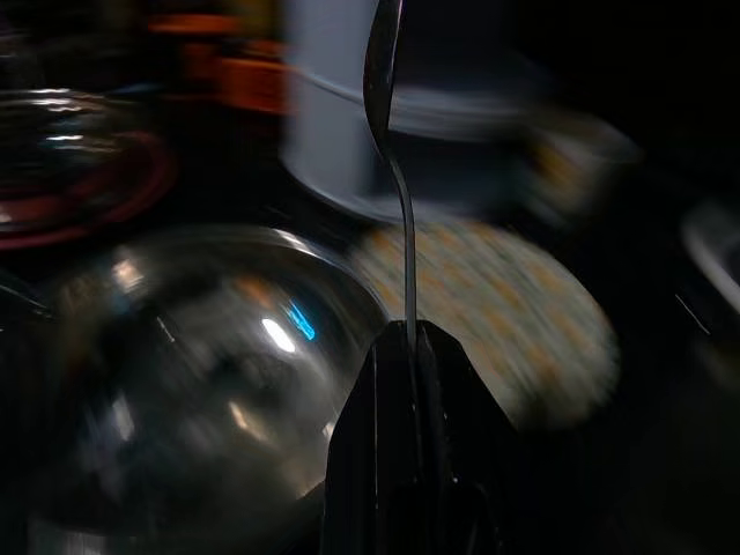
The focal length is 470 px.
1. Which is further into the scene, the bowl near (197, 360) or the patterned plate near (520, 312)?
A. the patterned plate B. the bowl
A
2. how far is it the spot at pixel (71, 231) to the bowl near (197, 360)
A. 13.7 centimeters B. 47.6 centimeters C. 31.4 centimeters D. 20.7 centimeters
D
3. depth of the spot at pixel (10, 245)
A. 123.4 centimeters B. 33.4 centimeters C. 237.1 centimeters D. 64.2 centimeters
B
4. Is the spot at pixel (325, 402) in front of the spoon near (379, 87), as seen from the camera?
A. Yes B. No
B
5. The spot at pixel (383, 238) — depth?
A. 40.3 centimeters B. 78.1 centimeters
A
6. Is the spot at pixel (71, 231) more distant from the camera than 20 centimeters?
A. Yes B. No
A
